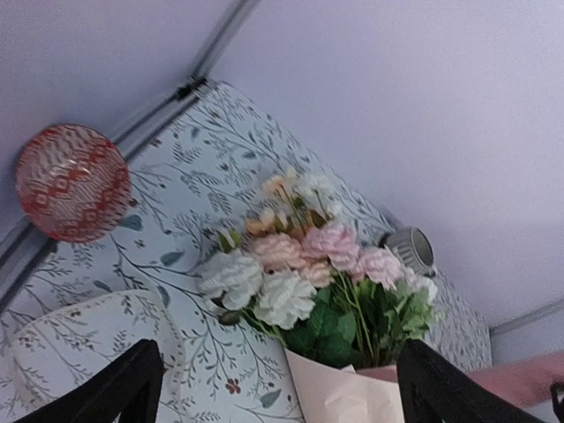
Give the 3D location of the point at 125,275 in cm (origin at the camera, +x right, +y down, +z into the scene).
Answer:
(-15.5, 6.8, 27.1)

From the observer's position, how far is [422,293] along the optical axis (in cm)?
37.9

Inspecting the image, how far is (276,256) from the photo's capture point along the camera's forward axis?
338 millimetres

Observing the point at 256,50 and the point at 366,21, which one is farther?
the point at 256,50

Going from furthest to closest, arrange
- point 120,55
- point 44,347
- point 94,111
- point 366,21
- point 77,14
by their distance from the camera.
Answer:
1. point 366,21
2. point 94,111
3. point 120,55
4. point 44,347
5. point 77,14

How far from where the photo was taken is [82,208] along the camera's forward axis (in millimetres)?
268

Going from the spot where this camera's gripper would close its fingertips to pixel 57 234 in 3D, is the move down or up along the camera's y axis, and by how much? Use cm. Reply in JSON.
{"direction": "up", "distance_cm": 2.8}

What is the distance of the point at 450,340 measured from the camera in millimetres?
606

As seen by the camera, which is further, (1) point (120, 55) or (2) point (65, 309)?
(1) point (120, 55)

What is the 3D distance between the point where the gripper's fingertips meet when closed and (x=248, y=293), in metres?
0.205

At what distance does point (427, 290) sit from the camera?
37.8cm

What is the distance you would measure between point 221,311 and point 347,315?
6.04 inches

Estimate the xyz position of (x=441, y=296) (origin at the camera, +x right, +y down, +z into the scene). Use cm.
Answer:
(42.0, 23.0, 67.5)

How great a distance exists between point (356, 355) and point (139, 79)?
0.450 meters

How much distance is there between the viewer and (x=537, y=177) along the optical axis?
1.543ft

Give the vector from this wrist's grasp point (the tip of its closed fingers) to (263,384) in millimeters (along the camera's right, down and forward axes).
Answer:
(-19, 149, 206)

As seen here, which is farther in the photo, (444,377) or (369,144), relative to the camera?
(369,144)

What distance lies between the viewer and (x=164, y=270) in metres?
0.301

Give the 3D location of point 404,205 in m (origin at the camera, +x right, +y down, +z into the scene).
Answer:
(0.275, -0.004, 0.624)

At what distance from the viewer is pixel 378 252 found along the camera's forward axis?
1.165ft

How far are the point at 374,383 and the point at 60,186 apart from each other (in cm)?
38.6

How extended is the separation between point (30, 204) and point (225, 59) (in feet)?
1.401

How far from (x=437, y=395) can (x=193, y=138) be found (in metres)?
0.420

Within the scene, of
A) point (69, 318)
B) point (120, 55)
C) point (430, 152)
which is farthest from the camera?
point (430, 152)

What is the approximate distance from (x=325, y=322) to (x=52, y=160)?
0.339 m

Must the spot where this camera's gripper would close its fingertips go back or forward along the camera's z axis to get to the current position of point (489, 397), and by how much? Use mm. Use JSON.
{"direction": "back", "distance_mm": 42}

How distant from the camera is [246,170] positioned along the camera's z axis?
17.92 inches
